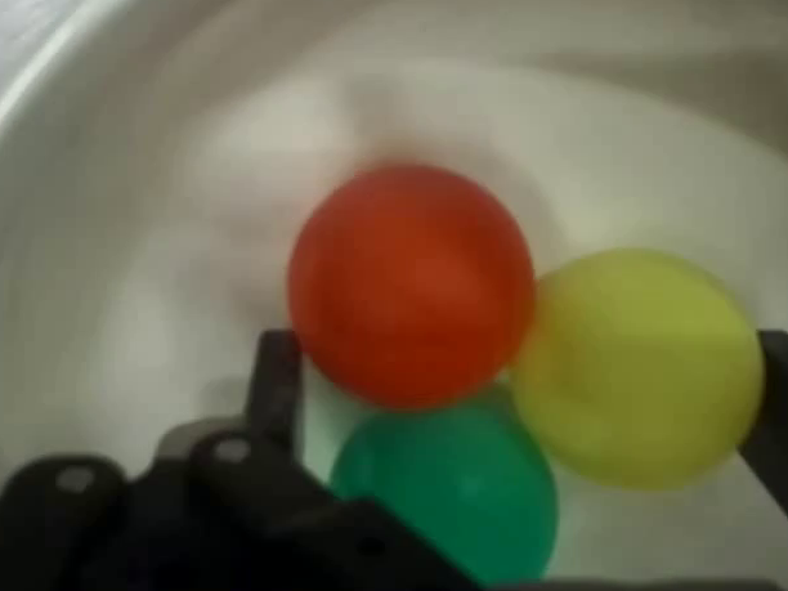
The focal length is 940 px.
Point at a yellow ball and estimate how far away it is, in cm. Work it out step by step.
Pixel: (639, 362)
Endpoints: (528, 333), (757, 407)
Span in pixels = √((757 - 528)² + (407 - 333)²) = 241 px
Actual span ≈ 3.8 cm
Depth = focal length × actual span / span in pixels = 940 × 3.8 / 241 = 14.8 cm
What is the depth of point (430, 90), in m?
0.161
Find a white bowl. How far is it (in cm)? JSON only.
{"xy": [725, 12], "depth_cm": 13.5}
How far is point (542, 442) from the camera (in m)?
0.168
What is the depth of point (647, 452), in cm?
15.8
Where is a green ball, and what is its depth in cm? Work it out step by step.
Pixel: (451, 465)
Endpoints: (378, 415), (557, 525)
Span in pixels = √((557 - 378)² + (525 - 415)²) = 210 px
Actual span ≈ 3.8 cm
Depth = focal length × actual span / span in pixels = 940 × 3.8 / 210 = 17.0 cm
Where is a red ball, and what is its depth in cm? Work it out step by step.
Pixel: (411, 265)
Endpoints: (302, 231), (521, 341)
Span in pixels = √((521 - 302)² + (341 - 231)²) = 245 px
Actual span ≈ 4.1 cm
Depth = focal length × actual span / span in pixels = 940 × 4.1 / 245 = 15.7 cm
